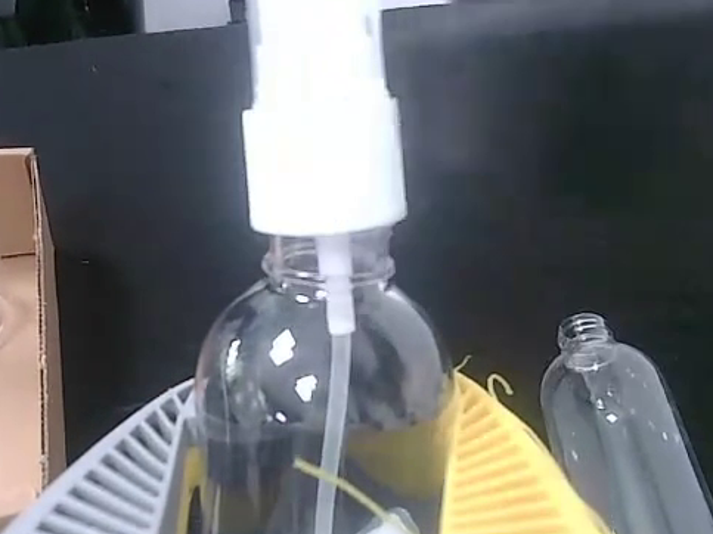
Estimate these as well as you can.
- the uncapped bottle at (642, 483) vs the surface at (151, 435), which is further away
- Of the two, the uncapped bottle at (642, 483) and the surface at (151, 435), the farther is the uncapped bottle at (642, 483).
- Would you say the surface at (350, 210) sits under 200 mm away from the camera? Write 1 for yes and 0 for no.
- 1
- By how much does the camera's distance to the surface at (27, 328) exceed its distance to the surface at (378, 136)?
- Depth-wise, the surface at (27, 328) exceeds the surface at (378, 136) by 165 mm.
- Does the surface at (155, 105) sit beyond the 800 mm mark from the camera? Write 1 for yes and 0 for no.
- 0
